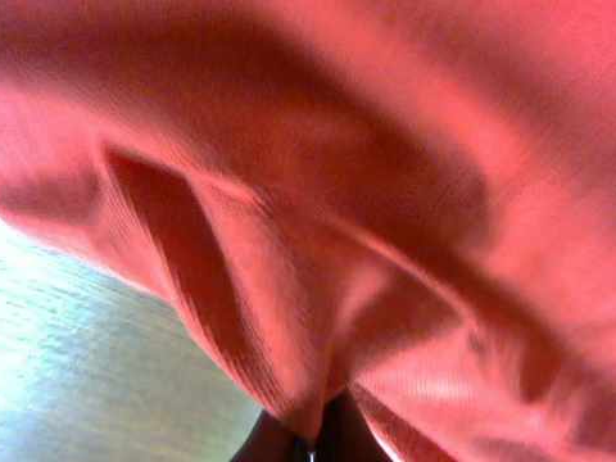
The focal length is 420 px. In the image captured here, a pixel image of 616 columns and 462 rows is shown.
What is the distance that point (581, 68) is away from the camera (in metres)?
0.08

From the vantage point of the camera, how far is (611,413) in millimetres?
123

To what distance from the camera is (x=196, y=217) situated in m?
0.10

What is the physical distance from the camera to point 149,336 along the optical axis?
4.93 inches

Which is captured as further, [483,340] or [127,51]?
[483,340]

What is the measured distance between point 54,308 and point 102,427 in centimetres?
5.9

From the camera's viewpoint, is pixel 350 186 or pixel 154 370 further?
pixel 154 370

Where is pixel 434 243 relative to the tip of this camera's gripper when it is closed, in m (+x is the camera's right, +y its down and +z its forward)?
(0.029, -0.031, 0.002)

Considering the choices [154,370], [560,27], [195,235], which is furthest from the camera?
[154,370]

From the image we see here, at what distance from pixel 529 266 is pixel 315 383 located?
0.06 metres

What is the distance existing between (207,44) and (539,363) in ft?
0.38

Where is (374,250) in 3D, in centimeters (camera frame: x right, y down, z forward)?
(1.6, 0.5, 9.8)

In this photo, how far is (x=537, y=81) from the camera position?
0.08 m

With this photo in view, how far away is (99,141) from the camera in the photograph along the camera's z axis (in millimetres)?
89

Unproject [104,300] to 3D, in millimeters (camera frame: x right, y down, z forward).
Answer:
(-58, 20, 119)

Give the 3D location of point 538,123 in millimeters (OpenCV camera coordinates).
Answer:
(47, -22, 83)

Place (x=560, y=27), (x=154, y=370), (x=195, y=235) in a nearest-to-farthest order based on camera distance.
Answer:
(x=560, y=27), (x=195, y=235), (x=154, y=370)

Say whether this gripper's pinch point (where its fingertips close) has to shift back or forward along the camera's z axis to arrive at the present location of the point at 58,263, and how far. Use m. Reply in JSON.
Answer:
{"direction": "forward", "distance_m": 0.019}

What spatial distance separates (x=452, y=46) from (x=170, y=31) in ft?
0.17

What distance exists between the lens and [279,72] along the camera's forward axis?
82 millimetres

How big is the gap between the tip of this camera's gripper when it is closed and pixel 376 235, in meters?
0.04

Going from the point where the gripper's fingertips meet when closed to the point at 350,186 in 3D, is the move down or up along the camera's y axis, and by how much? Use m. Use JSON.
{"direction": "up", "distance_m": 0.044}

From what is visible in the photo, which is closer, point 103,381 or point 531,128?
point 531,128

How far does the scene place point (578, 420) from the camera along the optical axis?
0.410 ft

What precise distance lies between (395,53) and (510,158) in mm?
33

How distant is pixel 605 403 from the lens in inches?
4.77

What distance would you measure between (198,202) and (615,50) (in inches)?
3.43
